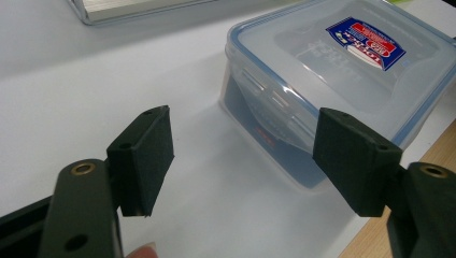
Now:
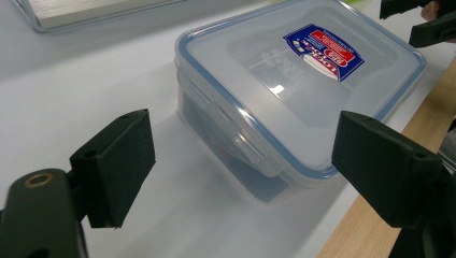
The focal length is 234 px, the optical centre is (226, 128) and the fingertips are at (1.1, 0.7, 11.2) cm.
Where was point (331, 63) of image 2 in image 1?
[374, 54]
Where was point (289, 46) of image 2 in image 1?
[333, 38]
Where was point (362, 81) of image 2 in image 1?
[406, 70]
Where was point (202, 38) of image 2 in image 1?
[251, 29]
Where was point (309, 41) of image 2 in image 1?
[350, 33]
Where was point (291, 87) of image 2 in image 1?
[339, 75]
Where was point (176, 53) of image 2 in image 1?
[228, 43]
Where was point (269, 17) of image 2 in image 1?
[312, 11]
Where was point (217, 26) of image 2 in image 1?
[263, 19]
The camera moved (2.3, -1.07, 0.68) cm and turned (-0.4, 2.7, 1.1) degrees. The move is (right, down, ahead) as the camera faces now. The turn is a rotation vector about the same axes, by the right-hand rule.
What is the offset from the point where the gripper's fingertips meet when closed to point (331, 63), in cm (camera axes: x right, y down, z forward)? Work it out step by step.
Match in image 1: (374, 54)
Lens distortion: small
Without the rotation = (374, 54) rotated by (0.4, -2.7, -1.1) degrees = (358, 52)
Parallax in x = 358 − 331 = 27 px
Pixels from centre = 358 − 226 = 132 px
Depth = (focal length × move right − pixels from centre × move ahead) / parallax = (234 × 2.3 − 132 × 0.68) / 27 = (538.2 − 89.76) / 27 = 448.44 / 27 = 16.6 cm
Right of the camera = (x − centre x) × depth / focal length = (331 − 226) × 16.6 / 234 = 7.4 cm
Down from the camera = (y − centre y) × depth / focal length = (63 − 128) × 16.6 / 234 = -4.6 cm
Offset = (right, down, depth) − fingertips = (7.4, -4.6, 16.6) − (1.1, 0.7, 11.2) = (6.3, -5.3, 5.4) cm
Would closing now pinch that exact spot? no
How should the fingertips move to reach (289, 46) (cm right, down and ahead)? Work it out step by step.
Match in image 1: (333, 38)
Lens distortion: small
Without the rotation = (333, 38) rotated by (0.4, -2.7, -1.1) degrees = (318, 36)
Parallax in x = 318 − 289 = 29 px
Pixels from centre = 318 − 226 = 92 px
Depth = (focal length × move right − pixels from centre × move ahead) / parallax = (234 × 2.3 − 92 × 0.68) / 29 = (538.2 − 62.56) / 29 = 475.64 / 29 = 16.4 cm
Right of the camera = (x − centre x) × depth / focal length = (289 − 226) × 16.4 / 234 = 4.4 cm
Down from the camera = (y − centre y) × depth / focal length = (46 − 128) × 16.4 / 234 = -5.7 cm
Offset = (right, down, depth) − fingertips = (4.4, -5.7, 16.4) − (1.1, 0.7, 11.2) = (3.3, -6.4, 5.2) cm
Would closing now pinch that exact spot? no
